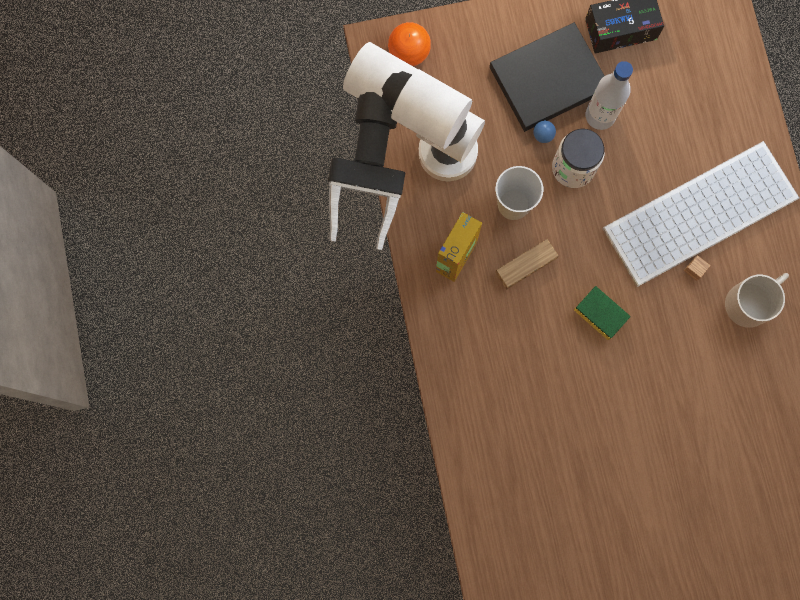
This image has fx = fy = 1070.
the ball at (544, 131) camera range - 203 cm
camera range to the box at (623, 23) - 204 cm
deeper object, the spot at pixel (739, 176) vs the spot at pixel (274, 481) - the spot at pixel (274, 481)
nearer to lens (the spot at pixel (657, 207) / the spot at pixel (55, 59)) - the spot at pixel (657, 207)
depth at the spot at pixel (654, 14) - 205 cm
camera-to-spot at pixel (105, 503) distance - 289 cm
est. distance the bottle at (609, 97) to the ball at (544, 131) - 15 cm
camera-to-spot at pixel (599, 127) distance - 206 cm
